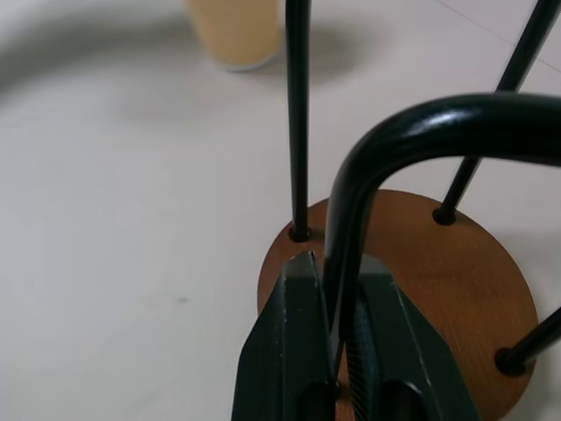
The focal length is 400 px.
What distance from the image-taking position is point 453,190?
145 millimetres

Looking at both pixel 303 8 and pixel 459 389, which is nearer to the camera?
pixel 459 389

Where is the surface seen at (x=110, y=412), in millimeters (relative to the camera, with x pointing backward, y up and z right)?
(-154, -80, -67)

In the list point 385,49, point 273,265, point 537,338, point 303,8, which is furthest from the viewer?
point 385,49

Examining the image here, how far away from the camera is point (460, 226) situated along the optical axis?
6.14 inches

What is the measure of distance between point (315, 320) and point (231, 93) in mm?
214

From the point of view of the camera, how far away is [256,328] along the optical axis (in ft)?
0.227

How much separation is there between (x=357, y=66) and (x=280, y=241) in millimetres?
154

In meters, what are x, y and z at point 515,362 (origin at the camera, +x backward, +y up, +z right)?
(-0.120, -0.047, 0.073)

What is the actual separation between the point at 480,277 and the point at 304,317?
0.105 metres

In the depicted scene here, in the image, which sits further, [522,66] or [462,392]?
[522,66]

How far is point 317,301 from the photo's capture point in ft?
0.230

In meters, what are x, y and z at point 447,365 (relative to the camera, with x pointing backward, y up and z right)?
(-0.062, -0.025, 0.026)

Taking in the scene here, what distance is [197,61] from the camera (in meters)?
0.277

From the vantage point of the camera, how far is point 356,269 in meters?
0.070

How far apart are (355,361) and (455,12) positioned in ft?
0.929

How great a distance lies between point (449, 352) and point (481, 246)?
101 millimetres

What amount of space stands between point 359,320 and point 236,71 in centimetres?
23.2

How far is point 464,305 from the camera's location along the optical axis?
0.457 ft

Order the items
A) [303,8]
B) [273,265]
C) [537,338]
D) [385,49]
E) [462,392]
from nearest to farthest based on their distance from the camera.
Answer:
[462,392] < [303,8] < [537,338] < [273,265] < [385,49]

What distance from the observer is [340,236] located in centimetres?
6.4

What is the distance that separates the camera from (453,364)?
62 millimetres

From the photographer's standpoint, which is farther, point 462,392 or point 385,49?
point 385,49
